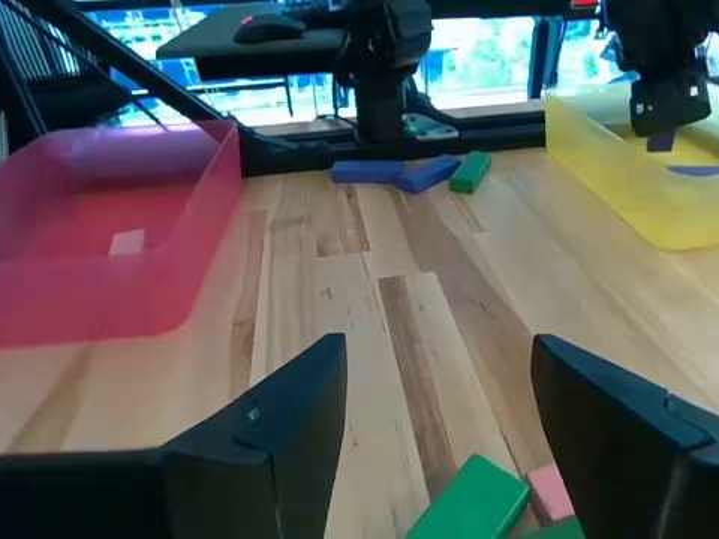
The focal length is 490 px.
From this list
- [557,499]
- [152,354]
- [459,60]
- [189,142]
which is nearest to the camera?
[557,499]

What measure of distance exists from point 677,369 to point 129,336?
1.135 ft

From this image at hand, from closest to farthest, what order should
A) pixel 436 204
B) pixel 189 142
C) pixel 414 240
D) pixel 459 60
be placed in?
1. pixel 414 240
2. pixel 436 204
3. pixel 189 142
4. pixel 459 60

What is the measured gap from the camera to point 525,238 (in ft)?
1.311

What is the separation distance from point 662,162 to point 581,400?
1.721 feet

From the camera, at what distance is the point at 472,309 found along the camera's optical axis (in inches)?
12.99

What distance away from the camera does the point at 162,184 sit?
531 mm

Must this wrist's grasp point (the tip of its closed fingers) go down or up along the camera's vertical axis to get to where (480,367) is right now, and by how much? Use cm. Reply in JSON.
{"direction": "down", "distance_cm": 4.0}

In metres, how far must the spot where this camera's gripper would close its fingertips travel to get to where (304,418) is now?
0.046

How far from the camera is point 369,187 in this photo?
1.657 ft

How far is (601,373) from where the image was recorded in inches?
3.20

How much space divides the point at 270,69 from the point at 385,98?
0.439 m

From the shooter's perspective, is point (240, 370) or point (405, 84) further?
point (405, 84)

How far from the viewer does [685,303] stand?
31.3cm

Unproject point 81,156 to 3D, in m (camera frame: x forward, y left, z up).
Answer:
(0.518, 0.280, 0.115)

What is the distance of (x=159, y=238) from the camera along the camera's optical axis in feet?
1.453

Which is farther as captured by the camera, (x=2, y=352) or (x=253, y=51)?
(x=253, y=51)

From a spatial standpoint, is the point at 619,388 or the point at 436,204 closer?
the point at 619,388

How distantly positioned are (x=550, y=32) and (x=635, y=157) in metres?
2.485

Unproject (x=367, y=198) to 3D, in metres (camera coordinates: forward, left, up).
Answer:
(0.485, -0.010, 0.071)

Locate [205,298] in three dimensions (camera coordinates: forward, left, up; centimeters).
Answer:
(36.8, 11.1, -2.1)

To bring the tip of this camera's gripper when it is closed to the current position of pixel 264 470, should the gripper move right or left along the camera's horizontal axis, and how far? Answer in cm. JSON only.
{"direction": "left", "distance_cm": 3.2}

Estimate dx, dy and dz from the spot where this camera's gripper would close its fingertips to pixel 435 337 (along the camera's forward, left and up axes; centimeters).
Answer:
(20.3, -2.9, -2.5)

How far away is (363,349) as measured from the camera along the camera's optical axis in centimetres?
30.8

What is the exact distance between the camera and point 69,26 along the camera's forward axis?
0.461 metres

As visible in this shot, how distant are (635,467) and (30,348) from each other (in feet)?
1.229

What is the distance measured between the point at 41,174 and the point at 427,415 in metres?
0.440
